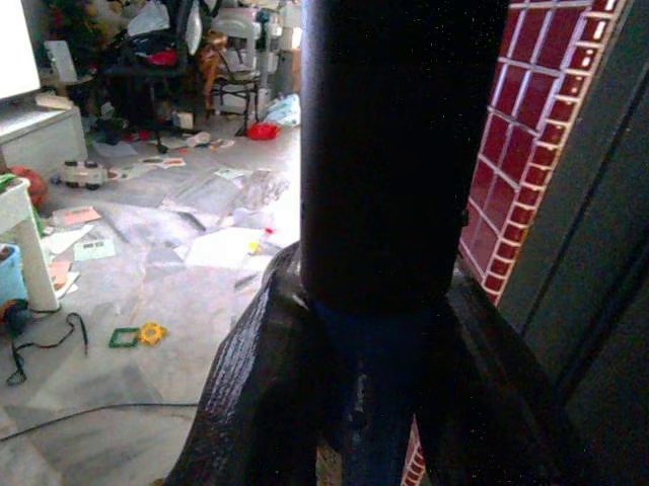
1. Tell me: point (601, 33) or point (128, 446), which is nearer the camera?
Point (601, 33).
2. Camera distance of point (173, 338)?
1129 mm.
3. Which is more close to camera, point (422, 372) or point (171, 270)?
Point (422, 372).
